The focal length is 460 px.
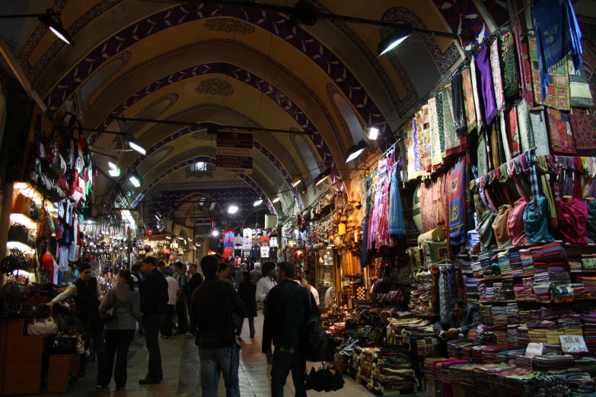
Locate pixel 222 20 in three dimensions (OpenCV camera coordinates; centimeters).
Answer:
(-150, -356, 911)

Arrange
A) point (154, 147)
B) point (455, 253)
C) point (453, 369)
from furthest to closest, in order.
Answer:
1. point (154, 147)
2. point (455, 253)
3. point (453, 369)

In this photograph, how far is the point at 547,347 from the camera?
3918mm

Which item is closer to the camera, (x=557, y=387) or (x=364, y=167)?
(x=557, y=387)

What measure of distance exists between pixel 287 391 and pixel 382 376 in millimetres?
1105

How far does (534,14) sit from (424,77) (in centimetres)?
244

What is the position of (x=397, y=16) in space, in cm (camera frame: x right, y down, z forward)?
(151, -276, 692)

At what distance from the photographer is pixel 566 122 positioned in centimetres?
461

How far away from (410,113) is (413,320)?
3296mm

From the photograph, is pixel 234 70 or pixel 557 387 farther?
pixel 234 70

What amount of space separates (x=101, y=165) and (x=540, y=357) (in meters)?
11.1

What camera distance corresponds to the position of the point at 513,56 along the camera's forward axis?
4.69 metres

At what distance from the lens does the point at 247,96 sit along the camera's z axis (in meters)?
12.5

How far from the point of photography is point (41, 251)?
7117 mm

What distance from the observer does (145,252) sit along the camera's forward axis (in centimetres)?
1555

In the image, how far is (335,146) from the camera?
414 inches

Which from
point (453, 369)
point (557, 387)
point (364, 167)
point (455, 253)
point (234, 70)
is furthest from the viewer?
point (234, 70)

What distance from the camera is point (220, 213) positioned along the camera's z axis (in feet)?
76.0

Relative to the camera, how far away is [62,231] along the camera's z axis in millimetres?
8180

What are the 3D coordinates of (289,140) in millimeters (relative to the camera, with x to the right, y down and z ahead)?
(-239, -1665, 13055)

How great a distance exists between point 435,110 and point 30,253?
6184 mm

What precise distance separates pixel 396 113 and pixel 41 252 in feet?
20.3

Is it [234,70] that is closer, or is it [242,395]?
[242,395]
